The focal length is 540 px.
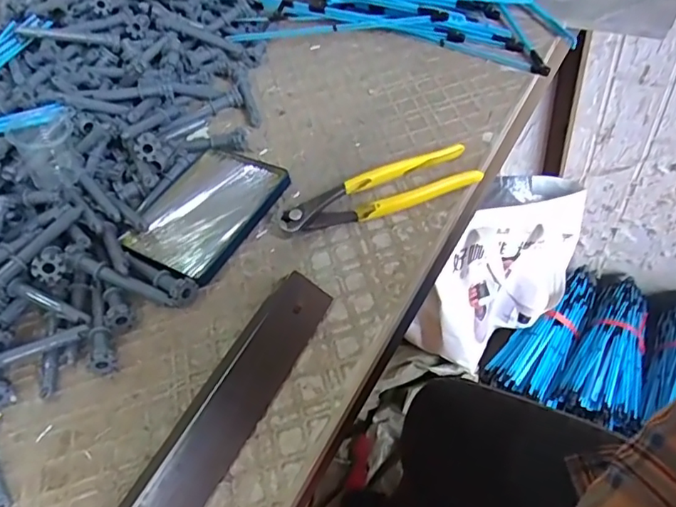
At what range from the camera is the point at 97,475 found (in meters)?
0.346

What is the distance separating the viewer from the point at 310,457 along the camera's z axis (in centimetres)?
33.0

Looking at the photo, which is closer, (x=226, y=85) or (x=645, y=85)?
(x=226, y=85)

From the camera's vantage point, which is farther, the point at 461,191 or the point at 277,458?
the point at 461,191

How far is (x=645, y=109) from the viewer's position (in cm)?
75.6

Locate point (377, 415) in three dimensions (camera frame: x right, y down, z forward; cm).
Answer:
(7.2, 29.4, 97.7)

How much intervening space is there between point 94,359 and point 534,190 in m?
0.661

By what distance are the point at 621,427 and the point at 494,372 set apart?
0.688ft

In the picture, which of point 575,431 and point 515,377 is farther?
point 515,377

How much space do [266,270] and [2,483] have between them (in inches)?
8.49

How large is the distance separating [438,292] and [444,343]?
0.110 metres

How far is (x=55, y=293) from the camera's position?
1.414ft

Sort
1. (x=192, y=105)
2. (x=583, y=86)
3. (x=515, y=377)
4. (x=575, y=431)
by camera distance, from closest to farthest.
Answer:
1. (x=575, y=431)
2. (x=192, y=105)
3. (x=583, y=86)
4. (x=515, y=377)

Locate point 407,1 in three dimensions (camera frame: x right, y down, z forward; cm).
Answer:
(7.5, -27.1, 57.8)

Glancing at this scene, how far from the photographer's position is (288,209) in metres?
0.451

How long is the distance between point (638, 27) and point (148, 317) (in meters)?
0.527

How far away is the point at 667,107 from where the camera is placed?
0.730 m

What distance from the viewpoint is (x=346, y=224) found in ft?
1.432

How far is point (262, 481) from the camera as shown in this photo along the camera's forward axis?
1.067ft

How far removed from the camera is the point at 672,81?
69.5 cm

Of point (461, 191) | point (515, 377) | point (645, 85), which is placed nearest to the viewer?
point (461, 191)

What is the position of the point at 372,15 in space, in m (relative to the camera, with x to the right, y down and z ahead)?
(0.039, -0.263, 0.596)

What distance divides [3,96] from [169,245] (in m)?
0.232
